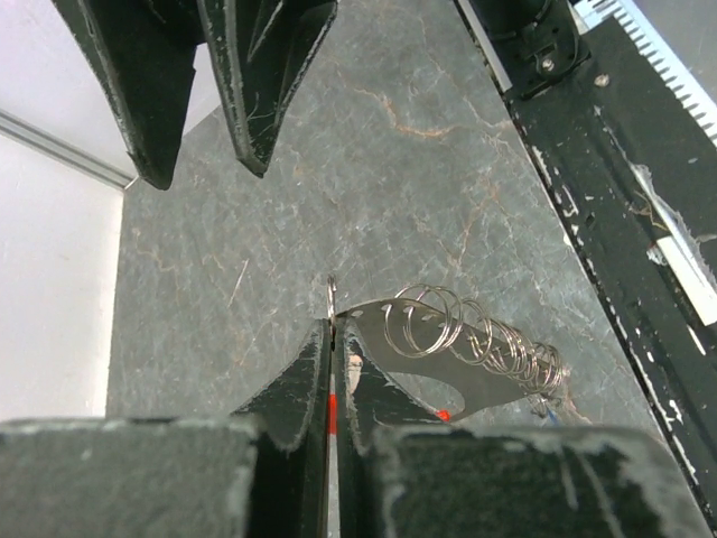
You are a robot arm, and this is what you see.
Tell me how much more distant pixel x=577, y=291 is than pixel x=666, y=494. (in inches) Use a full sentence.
Relative to the camera, pixel x=577, y=291 is deeper than pixel x=666, y=494 by 14.1 in.

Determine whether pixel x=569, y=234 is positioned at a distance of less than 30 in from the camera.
yes

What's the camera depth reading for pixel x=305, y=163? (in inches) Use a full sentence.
From the viewpoint of this photo, pixel x=305, y=163 is 25.3 in away.

